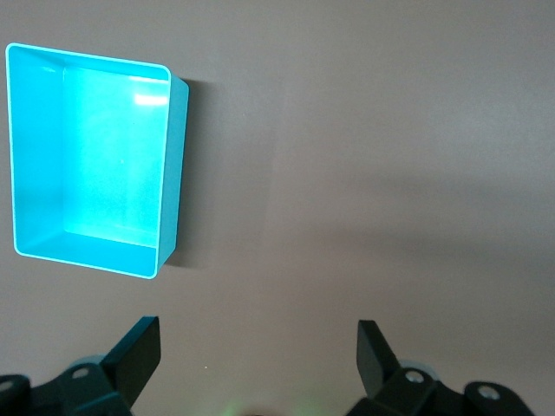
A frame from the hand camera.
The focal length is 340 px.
How much further away from here is pixel (130, 206) than pixel (451, 95), in inches? Leave out the unit.
4
what depth is pixel (316, 198) at
Give it in inches. Leave out the unit.
23
What distance separates pixel (253, 276) from the camera, in inches? Leave out the unit.
25
